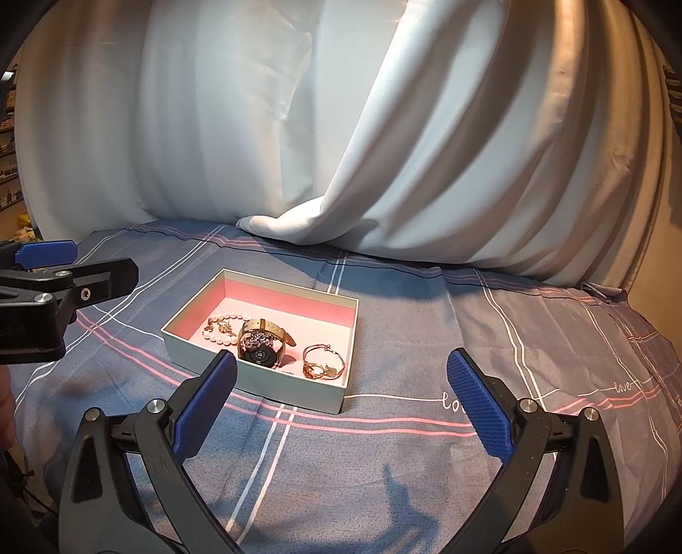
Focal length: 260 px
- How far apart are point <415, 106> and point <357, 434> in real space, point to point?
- The distance is about 39.6 cm.
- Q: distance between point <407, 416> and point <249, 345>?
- That's roughly 19.7 cm.
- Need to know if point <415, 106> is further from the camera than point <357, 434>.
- yep
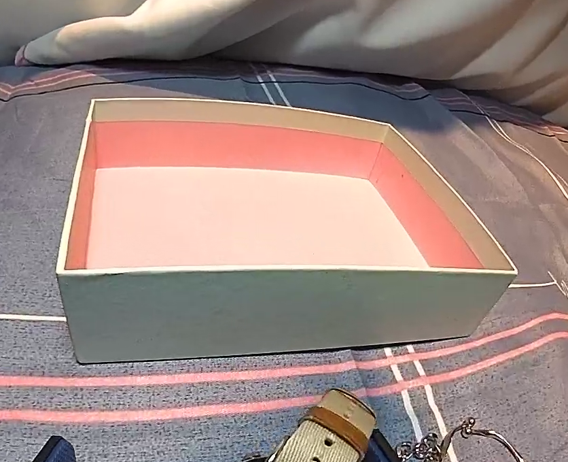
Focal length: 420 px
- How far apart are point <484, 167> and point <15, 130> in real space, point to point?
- The distance is about 41.8 cm.
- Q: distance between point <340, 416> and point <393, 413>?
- That's roughly 8.4 cm.
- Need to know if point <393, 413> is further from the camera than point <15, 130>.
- nope
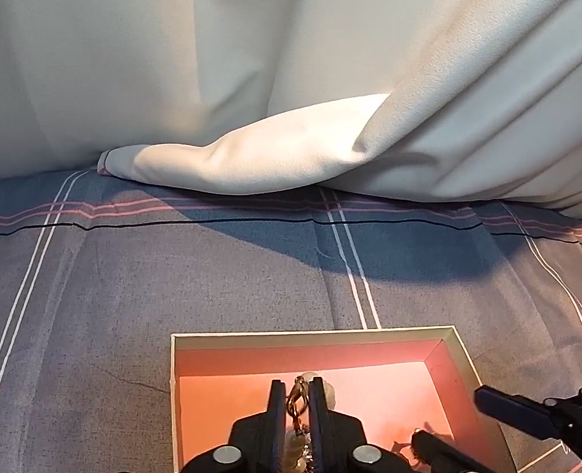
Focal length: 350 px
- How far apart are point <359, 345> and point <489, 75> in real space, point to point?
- The distance is about 24.2 cm.
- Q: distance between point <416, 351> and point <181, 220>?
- That's roughly 24.8 cm.
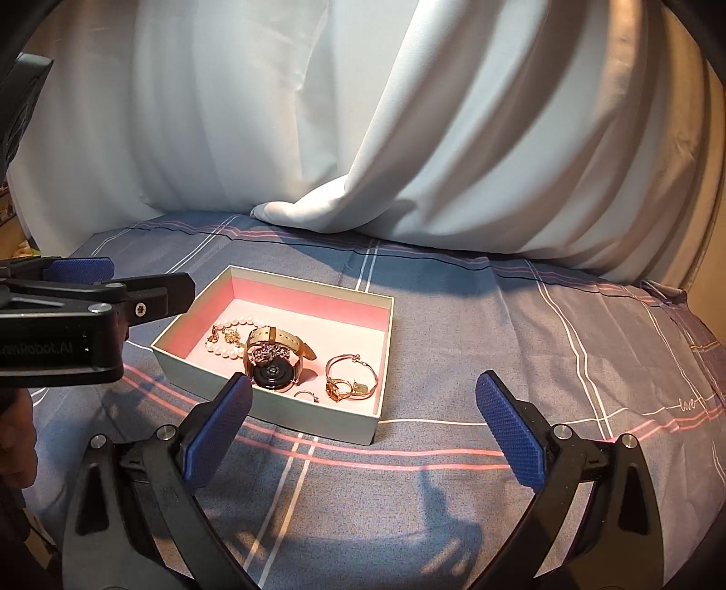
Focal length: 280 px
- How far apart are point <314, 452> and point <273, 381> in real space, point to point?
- The distance is about 7.6 cm.
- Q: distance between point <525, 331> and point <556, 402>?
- That's roughly 10.9 cm.
